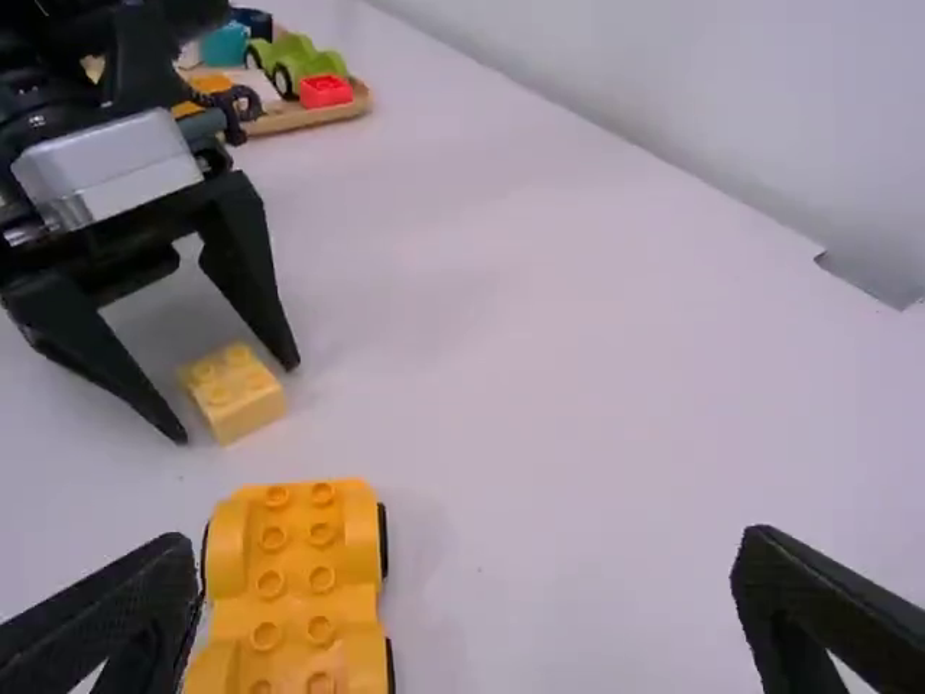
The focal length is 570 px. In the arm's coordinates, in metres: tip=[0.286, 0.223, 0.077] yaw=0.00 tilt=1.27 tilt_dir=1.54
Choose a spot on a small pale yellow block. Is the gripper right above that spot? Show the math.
Small pale yellow block: pixel (236, 391)
Going straight down, the gripper lands: below the image
Error right in the image ≈ -0.089 m
Error up in the image ≈ 0.119 m
Image right, in the arm's axes = (cos(yaw), sin(yaw)) = (cos(0.00), sin(0.00)) = (1.000, 0.000)
Image up, in the arm's axes = (-sin(yaw), cos(yaw)) = (0.000, 1.000)
Move = error right × image right + error up × image up = -0.089 × (1.000, 0.000) + 0.119 × (0.000, 1.000) = (-0.089, 0.119) m
Goal = tip + move = (0.286, 0.223) + (-0.089, 0.119) = (0.197, 0.342) m
Length of the move = √((-0.089)² + 0.119²) = 0.149 m
Lined up (within 0.02 m)? 0.149 ≥ 0.02, so no
